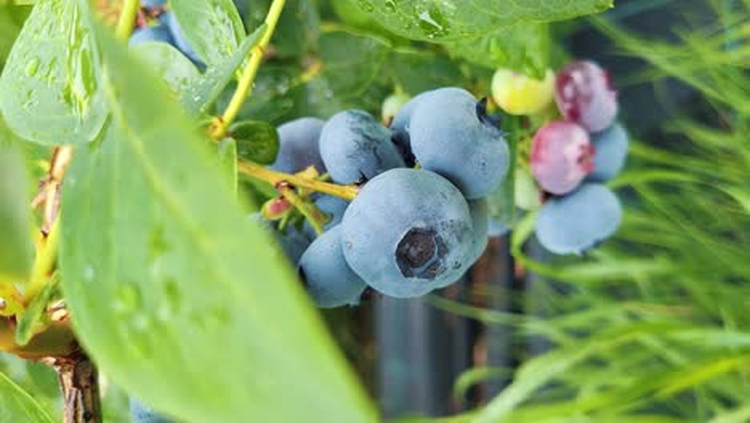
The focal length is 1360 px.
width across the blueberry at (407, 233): 1.5 centimetres
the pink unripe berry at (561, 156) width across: 1.2 centimetres
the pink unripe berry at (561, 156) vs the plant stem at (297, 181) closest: the plant stem
